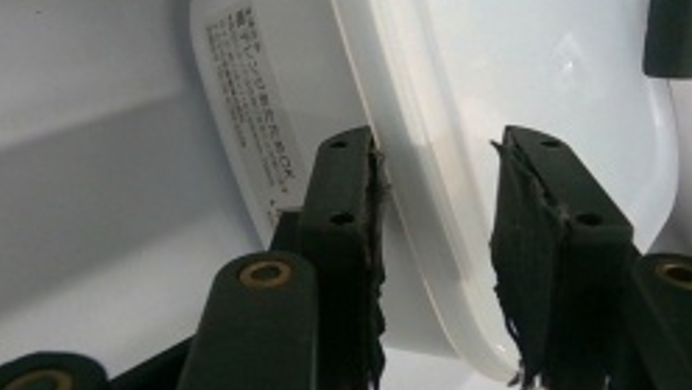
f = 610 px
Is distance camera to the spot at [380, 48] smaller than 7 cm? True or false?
False.

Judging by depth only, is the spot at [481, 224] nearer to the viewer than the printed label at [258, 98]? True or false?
True.

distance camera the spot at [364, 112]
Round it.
Looks like 10 cm.

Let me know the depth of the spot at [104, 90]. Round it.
Approximately 13 cm.

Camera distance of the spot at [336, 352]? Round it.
8 cm.

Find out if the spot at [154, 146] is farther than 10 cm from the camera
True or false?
True.

